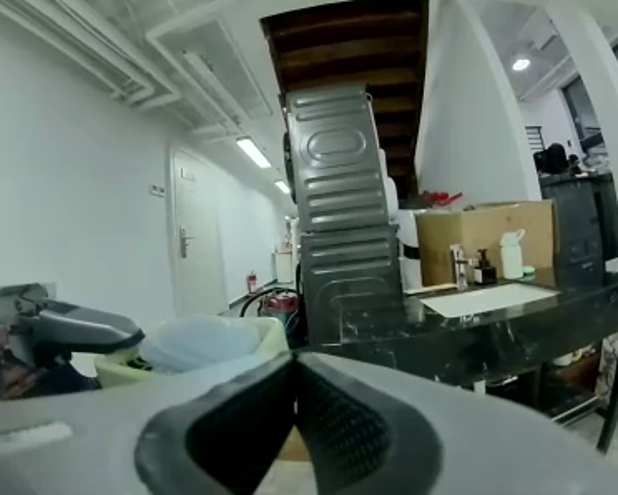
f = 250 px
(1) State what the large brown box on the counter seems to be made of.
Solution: The large brown box seems to be made of cardboard.
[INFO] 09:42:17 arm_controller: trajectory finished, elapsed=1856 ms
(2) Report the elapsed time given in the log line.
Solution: The elapsed time was 1856 ms.
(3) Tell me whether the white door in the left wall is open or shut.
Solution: The white door is shut.
(4) How much is the distance from the surface at <344, 286> to the spot located at <195, 344>?
Solution: ~1.2 m
(5) Please identify which of the surface at <195, 301> and the surface at <344, 286> is nearest the camera.
Solution: The surface at <344, 286>
(6) Between the surface at <319, 299> and the spot located at <195, 344>, which is at greater depth?
Solution: The surface at <319, 299>
(7) Depth reading at the surface at <130, 215>?
Solution: ~1.8 m
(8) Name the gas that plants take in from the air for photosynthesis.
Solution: Carbon dioxide
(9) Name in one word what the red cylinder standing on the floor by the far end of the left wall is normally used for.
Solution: Firefighting
